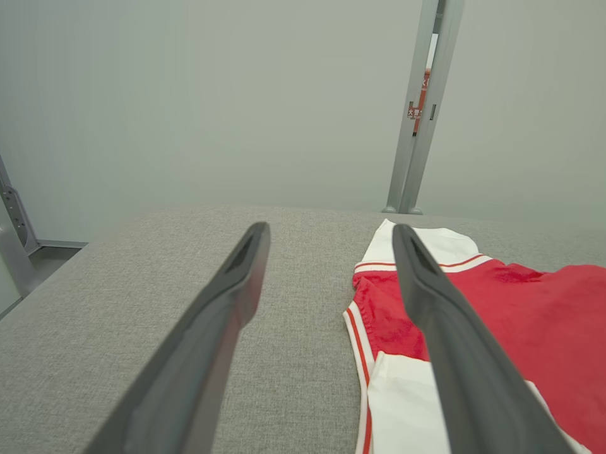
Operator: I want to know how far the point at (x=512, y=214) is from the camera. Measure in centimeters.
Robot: The point at (x=512, y=214) sits 79.8 cm from the camera.
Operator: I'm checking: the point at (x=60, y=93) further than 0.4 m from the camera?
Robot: yes
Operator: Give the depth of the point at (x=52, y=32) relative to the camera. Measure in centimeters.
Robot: The point at (x=52, y=32) sits 62.9 cm from the camera.
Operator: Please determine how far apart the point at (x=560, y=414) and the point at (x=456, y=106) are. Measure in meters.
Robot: The distance separating the point at (x=560, y=414) and the point at (x=456, y=106) is roughly 0.642 m.
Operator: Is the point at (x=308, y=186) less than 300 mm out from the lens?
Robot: no
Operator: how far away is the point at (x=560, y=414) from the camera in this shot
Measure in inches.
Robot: From the viewpoint of this photo, the point at (x=560, y=414) is 7.8 in away.
